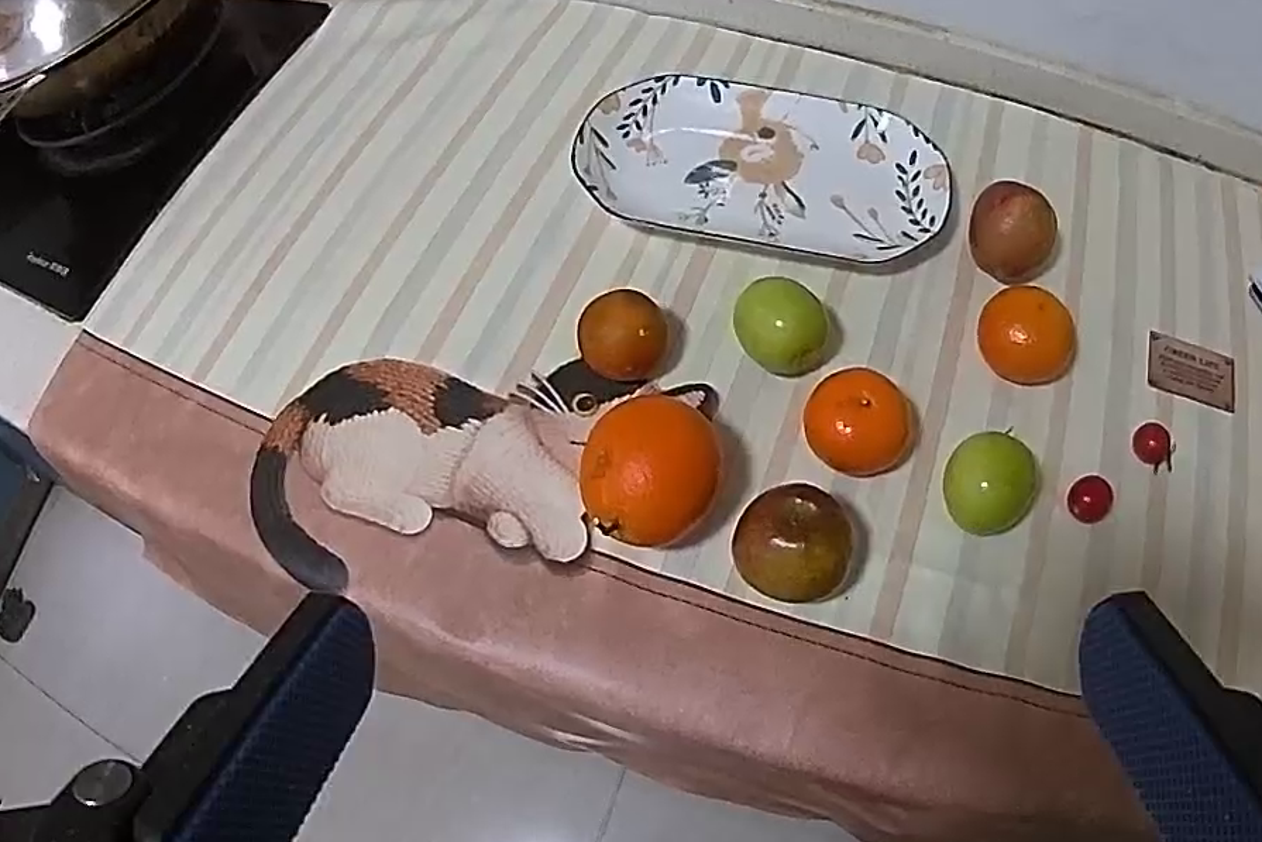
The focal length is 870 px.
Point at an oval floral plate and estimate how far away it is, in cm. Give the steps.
Pixel: (697, 154)
Endpoints: (576, 134), (950, 198)
Size in pixels = √((950 − 576)² + (198 − 134)²) = 379 px
Real size ≈ 27.8 cm
Distance = focal length × real size ÷ size in pixels = 870 × 27.8 ÷ 379 = 63.8 cm
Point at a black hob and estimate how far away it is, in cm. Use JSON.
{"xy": [47, 224], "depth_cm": 60.1}
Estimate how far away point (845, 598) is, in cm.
46.9
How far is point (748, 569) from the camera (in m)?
0.445
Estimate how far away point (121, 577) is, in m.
1.183
